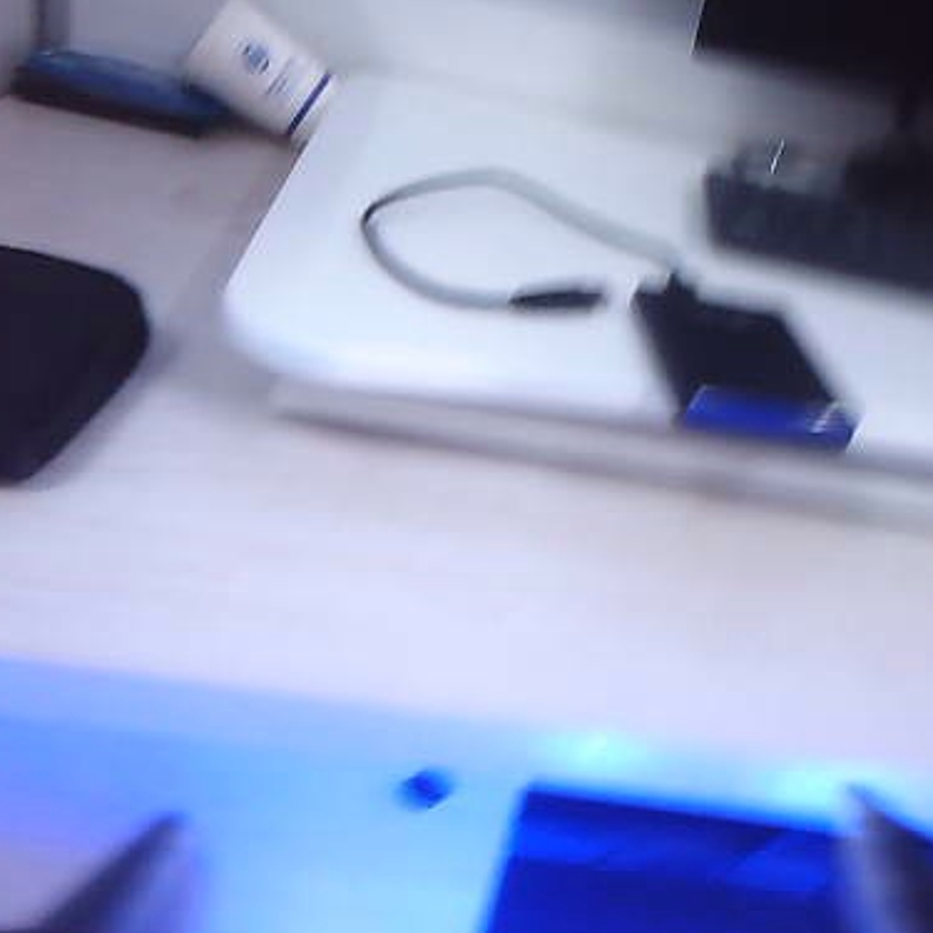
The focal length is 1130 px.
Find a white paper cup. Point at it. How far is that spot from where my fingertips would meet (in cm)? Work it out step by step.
Where the fingertips would meet: at (517, 829), depth: about 9.5 cm
White paper cup: at (262, 60), depth: about 78.5 cm
Ahead = object depth - fingertip depth = 78.5 - 9.5 = 69.0 cm
Right of the fingertips: about -24.4 cm
Down from the fingertips: about -25.7 cm
Total distance = sqrt(ahead^2 + right^2 + down^2) = sqrt(69.0^2 + (-24.4)^2 + (-25.7)^2) = 77.6 cm
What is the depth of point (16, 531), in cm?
39.6
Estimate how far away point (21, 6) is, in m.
0.787
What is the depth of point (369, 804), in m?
0.572
